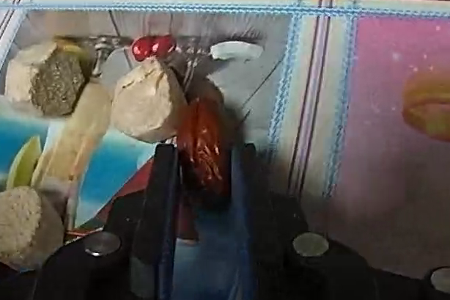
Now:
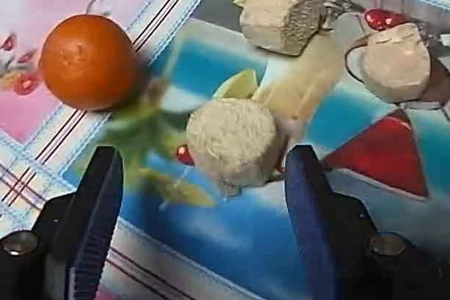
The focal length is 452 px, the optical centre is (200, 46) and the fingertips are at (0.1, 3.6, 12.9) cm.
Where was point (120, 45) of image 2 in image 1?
out of view
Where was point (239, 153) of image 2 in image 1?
[16, 243]
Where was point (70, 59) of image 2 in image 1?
out of view
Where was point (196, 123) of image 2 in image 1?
out of view
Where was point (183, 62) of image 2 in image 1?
out of view
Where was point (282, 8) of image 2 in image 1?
[26, 82]
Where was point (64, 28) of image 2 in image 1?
out of view
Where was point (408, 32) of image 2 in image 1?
[150, 68]
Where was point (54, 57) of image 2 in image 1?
out of view
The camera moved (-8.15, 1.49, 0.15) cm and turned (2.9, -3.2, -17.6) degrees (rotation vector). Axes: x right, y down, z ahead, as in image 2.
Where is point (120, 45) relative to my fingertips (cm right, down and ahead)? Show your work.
Match in image 1: out of view, so can't triangulate
Depth ≈ 15.0 cm
Right of the camera = (x − centre x) × depth / focal length = (120 − 200) × 15.0 / 452 = -2.7 cm
Down from the camera = (y − centre y) × depth / focal length = (45 − 46) × 15.0 / 452 = 0.0 cm
Offset = (right, down, depth) − fingertips = (-2.7, 0.0, 15.0) − (0.1, 3.6, 12.9) = (-2.8, -3.6, 2.1) cm
Would closing now pinch that exact spot? no
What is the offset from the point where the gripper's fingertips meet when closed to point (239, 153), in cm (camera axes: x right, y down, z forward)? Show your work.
Match in image 1: (16, 243)
Lens distortion: too large to triangulate
Depth ≈ 12.6 cm
Right of the camera = (x − centre x) × depth / focal length = (239 − 200) × 12.6 / 452 = 1.1 cm
Down from the camera = (y − centre y) × depth / focal length = (153 − 46) × 12.6 / 452 = 3.0 cm
Offset = (right, down, depth) − fingertips = (1.1, 3.0, 12.6) − (0.1, 3.6, 12.9) = (1.0, -0.6, -0.3) cm
Would closing now pinch that exact spot? yes
